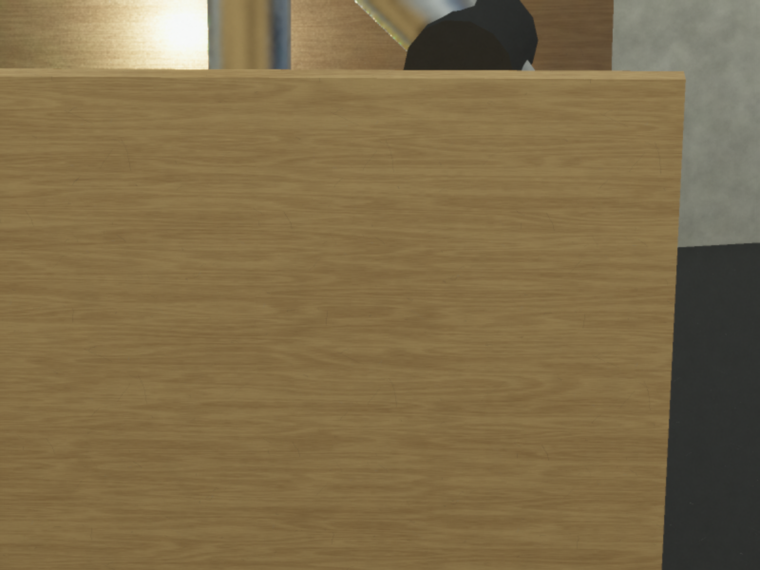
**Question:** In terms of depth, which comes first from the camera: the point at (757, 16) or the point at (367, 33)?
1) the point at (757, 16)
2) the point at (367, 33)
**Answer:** 2

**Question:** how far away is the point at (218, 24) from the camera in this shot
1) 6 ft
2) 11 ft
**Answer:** 1

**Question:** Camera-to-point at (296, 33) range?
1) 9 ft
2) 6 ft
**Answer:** 1

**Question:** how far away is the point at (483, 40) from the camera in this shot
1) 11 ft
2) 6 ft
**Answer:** 2

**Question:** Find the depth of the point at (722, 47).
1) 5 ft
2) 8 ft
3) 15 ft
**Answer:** 3

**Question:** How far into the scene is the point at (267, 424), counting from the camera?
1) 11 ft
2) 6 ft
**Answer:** 2

